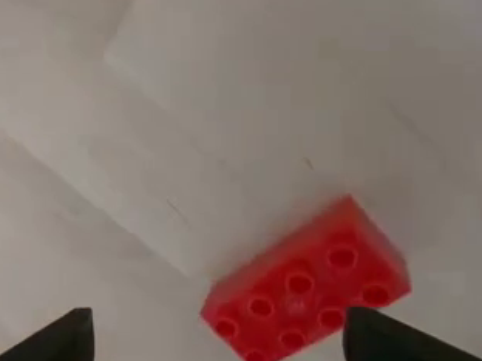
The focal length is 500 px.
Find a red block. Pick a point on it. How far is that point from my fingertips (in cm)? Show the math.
Where the fingertips would meet: pixel (217, 327), depth ≈ 10.9 cm
Red block: pixel (332, 269), depth ≈ 14.8 cm
Forward = object depth − fingertip depth = 14.8 − 10.9 = 3.9 cm
Right of the fingertips ≈ 3.8 cm
Down from the fingertips ≈ -1.1 cm
Total distance = √(forward² + right² + down²) = √(3.9² + 3.8² + (-1.1)²) = 5.6 cm
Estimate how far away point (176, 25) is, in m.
0.148
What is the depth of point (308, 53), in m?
0.140
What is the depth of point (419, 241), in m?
0.156
